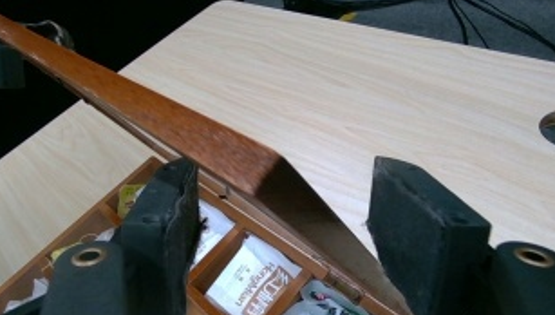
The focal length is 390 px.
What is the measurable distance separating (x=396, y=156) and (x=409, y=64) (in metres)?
0.139

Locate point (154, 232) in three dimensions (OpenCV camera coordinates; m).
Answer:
(-0.021, 0.013, 0.067)

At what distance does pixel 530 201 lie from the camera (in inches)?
12.30

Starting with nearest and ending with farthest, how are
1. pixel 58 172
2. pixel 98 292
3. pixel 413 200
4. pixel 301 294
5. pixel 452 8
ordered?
pixel 98 292 < pixel 413 200 < pixel 301 294 < pixel 58 172 < pixel 452 8

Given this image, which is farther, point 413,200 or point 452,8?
point 452,8

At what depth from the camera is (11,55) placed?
0.692 feet

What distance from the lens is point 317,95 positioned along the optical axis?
1.480 ft

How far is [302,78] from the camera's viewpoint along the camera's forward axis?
1.568 ft

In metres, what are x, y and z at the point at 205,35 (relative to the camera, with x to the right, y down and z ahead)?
(-0.113, -0.189, 0.604)

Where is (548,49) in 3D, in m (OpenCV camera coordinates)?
(0.873, -0.348, 1.324)

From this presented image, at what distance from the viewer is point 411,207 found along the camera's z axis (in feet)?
0.256

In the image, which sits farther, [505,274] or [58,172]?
[58,172]

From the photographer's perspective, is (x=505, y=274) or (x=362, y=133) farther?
(x=362, y=133)

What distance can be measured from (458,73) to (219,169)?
1.350 feet

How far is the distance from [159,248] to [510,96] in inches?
16.09

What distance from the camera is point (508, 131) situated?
1.187 feet

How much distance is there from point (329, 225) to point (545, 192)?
0.961 ft

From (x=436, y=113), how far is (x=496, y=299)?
0.357 m

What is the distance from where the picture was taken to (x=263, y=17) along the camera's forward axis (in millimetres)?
603

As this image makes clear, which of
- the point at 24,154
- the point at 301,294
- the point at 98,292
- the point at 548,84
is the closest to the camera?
the point at 98,292

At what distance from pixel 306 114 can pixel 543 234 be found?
9.21 inches

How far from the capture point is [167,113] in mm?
92

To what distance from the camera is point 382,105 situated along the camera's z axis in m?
0.417
